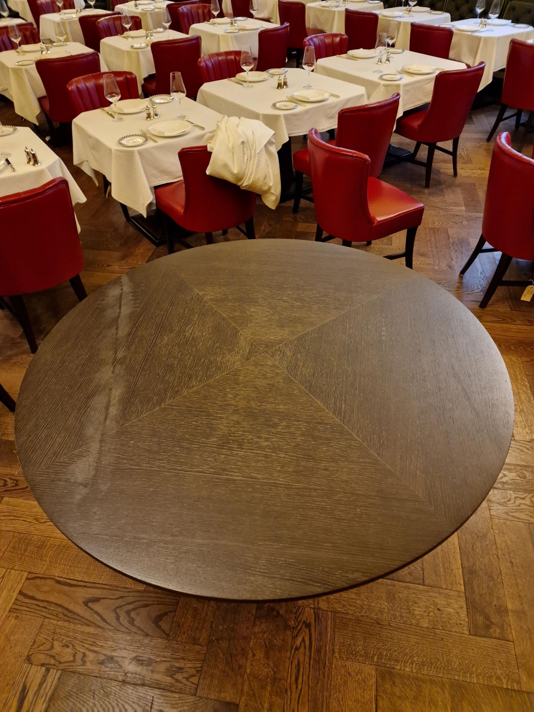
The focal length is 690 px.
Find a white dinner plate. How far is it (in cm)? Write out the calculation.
Position in the image: (170, 128)
Endpoints: (148, 129), (192, 126)
Size in pixels = √((192 - 148)² + (129 - 126)²) = 44 px
Physical size ≈ 23.2 cm
Distance = focal length · physical size / size in pixels = 690 · 23.2 / 44 = 363.8 cm
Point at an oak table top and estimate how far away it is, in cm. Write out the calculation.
Position in the image: (264, 421)
Endpoints: (18, 435), (510, 403)
Size in pixels = √((510 - 18)² + (435 - 403)²) = 493 px
Physical size ≈ 141.2 cm
Distance = focal length · physical size / size in pixels = 690 · 141.2 / 493 = 197.6 cm
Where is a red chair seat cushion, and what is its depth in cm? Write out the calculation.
Position in the image: (391, 208)
Endpoints: (367, 186), (414, 226)
Size in pixels = √((414 - 367)² + (226 - 186)²) = 62 px
Physical size ≈ 30.2 cm
Distance = focal length · physical size / size in pixels = 690 · 30.2 / 62 = 336.1 cm
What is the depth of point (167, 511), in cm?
182.8
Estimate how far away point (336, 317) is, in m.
2.264
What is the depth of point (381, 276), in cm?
241.9
